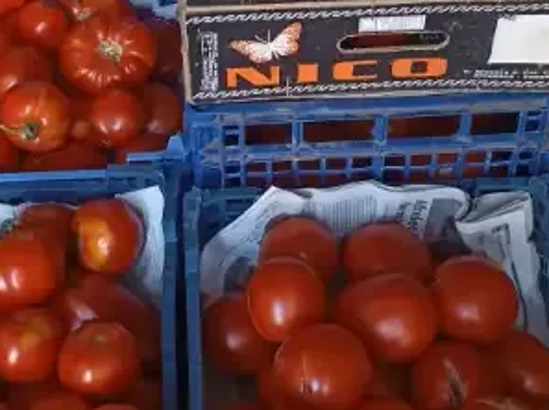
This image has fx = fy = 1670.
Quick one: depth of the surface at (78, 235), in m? 1.221 m
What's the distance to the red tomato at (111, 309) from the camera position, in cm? 119.1 cm
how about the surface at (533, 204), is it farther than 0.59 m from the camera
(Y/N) Y
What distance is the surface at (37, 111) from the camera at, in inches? 50.9 in
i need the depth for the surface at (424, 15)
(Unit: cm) 112.2 cm
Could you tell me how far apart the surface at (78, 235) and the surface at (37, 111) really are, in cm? 12.1 cm
